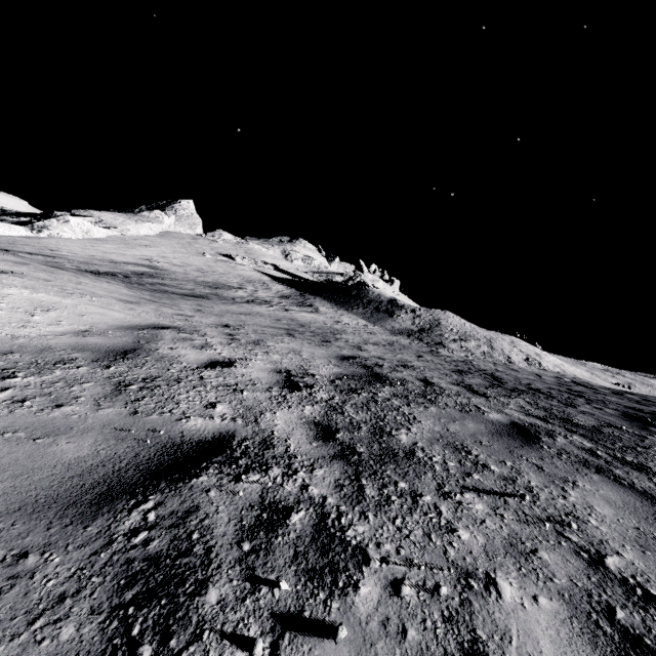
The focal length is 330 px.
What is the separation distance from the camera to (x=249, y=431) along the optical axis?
283cm

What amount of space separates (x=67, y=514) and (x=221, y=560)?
80 cm

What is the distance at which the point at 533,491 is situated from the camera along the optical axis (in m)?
2.73

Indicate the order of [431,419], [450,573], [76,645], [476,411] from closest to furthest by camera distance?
1. [76,645]
2. [450,573]
3. [431,419]
4. [476,411]

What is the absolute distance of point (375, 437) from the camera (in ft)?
10.9

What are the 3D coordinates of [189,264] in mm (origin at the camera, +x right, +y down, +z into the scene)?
(-12313, -5588, 29078)

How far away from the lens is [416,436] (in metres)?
3.53

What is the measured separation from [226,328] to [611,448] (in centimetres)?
710

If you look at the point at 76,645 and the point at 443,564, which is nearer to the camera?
the point at 76,645

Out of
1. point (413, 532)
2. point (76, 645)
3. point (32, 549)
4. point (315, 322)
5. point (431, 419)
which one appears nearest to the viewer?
point (76, 645)

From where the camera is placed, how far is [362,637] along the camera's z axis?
51.4 inches

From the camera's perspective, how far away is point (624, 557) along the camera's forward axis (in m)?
2.08

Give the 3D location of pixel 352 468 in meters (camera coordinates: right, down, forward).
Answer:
(0.19, 1.12, 2.61)

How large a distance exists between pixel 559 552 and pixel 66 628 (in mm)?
2503

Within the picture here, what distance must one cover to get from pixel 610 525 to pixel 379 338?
13814mm

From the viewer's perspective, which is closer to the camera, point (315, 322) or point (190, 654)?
point (190, 654)

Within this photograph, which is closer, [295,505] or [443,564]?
[443,564]

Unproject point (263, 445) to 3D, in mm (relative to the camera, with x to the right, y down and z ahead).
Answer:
(-518, 950, 2654)

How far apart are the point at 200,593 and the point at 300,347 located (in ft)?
20.0

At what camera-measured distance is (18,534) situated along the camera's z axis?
145 centimetres

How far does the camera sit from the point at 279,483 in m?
2.21

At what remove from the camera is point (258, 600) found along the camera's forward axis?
1374 mm

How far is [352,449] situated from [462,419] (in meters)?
2.14
